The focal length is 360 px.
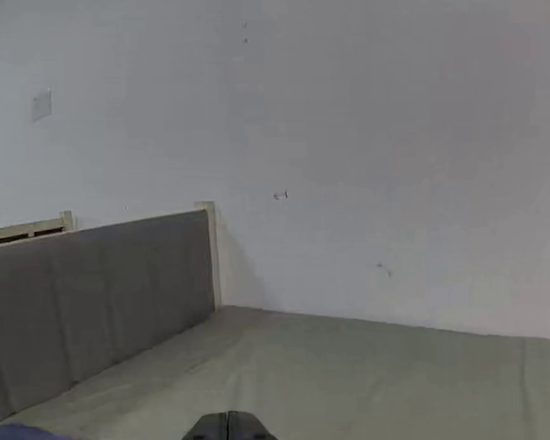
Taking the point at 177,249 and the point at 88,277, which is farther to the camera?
the point at 177,249

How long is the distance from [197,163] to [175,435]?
3.161 feet

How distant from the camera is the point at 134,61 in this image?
137.9cm

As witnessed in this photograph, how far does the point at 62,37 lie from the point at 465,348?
2.232 metres

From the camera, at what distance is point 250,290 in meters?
1.253

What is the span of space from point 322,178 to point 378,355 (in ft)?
1.776

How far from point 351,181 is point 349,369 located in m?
0.543

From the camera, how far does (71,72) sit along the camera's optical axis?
5.146ft

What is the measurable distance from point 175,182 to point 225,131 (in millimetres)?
291

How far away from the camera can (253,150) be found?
119.2cm

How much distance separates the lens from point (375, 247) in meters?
1.056

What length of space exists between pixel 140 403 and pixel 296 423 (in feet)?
1.054

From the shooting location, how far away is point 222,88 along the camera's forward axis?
121.4 centimetres

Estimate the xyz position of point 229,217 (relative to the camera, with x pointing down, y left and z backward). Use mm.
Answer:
(-11, 157, -1258)

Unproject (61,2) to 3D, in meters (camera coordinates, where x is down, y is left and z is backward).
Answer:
(-1.282, 1.132, -1.583)

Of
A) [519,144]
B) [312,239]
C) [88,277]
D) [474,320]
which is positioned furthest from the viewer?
[312,239]

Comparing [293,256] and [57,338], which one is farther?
[293,256]

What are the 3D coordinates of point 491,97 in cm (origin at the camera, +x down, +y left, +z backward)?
(-34.8, -60.0, -86.9)

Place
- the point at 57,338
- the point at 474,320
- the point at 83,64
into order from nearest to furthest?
the point at 57,338, the point at 474,320, the point at 83,64

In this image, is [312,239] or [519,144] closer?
[519,144]

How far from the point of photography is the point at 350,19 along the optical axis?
1004mm

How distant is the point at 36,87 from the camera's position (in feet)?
5.680

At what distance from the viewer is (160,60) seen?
4.323ft
